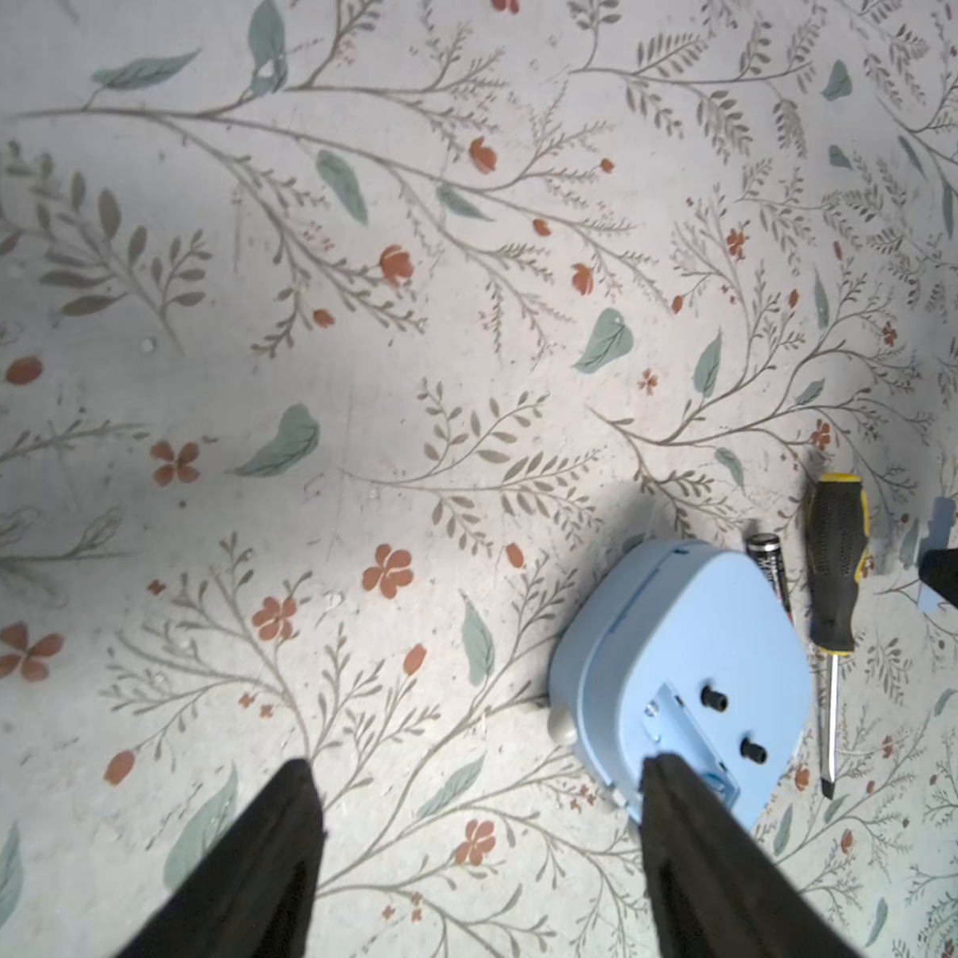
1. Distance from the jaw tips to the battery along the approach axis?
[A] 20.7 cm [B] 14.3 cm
B
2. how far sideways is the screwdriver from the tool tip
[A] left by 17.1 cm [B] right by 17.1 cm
B
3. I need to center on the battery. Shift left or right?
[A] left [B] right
B
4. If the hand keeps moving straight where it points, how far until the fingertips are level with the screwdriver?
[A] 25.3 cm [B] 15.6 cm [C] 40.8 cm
B
